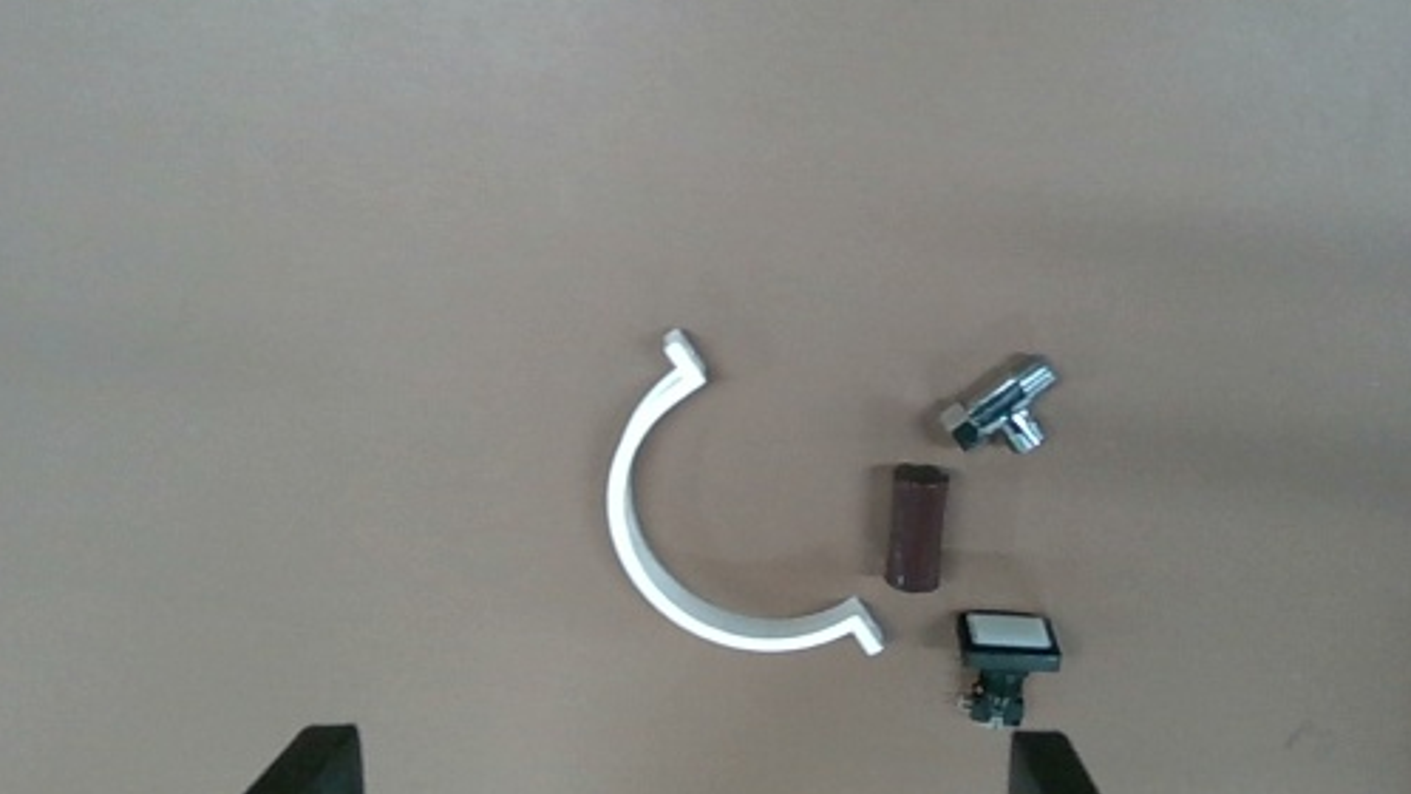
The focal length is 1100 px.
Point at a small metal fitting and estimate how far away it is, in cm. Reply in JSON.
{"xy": [987, 415], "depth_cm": 54.9}
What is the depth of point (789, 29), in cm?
51.9
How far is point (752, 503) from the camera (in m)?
0.583
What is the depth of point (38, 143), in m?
0.545
